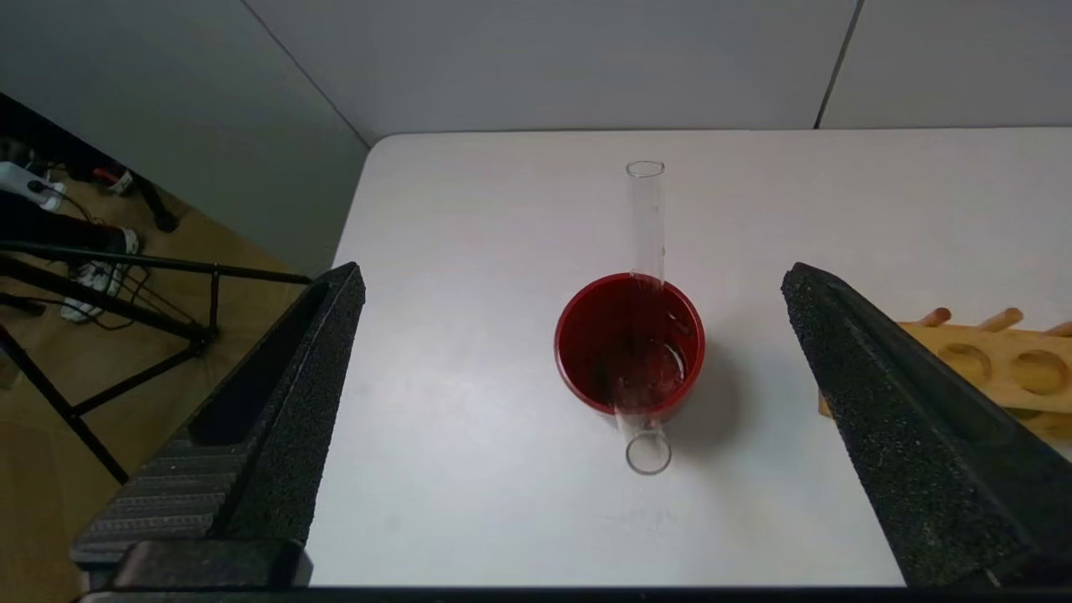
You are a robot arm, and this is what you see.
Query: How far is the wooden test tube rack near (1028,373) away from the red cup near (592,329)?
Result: Roughly 21.8 cm
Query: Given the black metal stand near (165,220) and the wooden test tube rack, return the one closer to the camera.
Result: The wooden test tube rack
